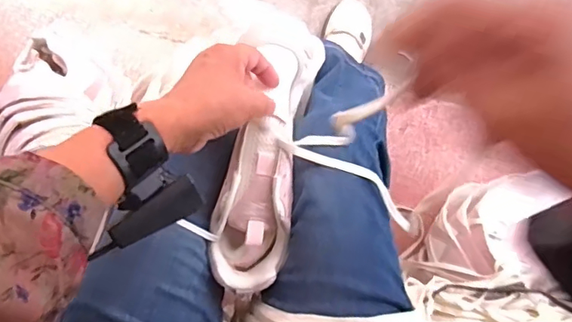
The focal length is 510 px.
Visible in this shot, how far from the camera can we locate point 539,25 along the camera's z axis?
0.176 metres

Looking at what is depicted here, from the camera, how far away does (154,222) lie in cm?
35.7

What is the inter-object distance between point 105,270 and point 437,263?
0.533 meters

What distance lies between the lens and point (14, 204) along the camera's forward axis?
27.3cm

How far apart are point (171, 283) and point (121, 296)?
4.4 cm

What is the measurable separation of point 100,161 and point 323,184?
0.217m

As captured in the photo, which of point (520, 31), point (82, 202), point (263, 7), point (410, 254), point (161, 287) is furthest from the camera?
point (410, 254)

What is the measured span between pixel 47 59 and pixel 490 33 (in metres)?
0.707

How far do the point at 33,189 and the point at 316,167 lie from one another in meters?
0.259

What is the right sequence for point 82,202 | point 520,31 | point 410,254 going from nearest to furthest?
point 520,31 → point 82,202 → point 410,254

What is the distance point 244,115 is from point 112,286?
0.197m

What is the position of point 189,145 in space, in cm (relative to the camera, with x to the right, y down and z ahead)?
(-7.0, -1.1, 36.8)

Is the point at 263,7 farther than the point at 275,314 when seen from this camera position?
Yes

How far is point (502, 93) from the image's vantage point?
0.185m

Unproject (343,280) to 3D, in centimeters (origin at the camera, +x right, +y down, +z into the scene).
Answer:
(5.1, 10.5, 45.1)

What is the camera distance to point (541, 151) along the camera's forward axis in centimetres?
17.7

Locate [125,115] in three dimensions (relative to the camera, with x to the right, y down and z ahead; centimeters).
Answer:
(-10.4, -3.0, 32.7)

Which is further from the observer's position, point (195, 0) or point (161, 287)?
point (195, 0)

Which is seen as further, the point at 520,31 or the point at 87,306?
the point at 87,306

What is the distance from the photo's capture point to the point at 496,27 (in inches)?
7.21

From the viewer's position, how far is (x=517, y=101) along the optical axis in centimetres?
18.2

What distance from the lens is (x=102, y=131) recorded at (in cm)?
31.9

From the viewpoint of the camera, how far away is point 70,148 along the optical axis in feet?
1.001
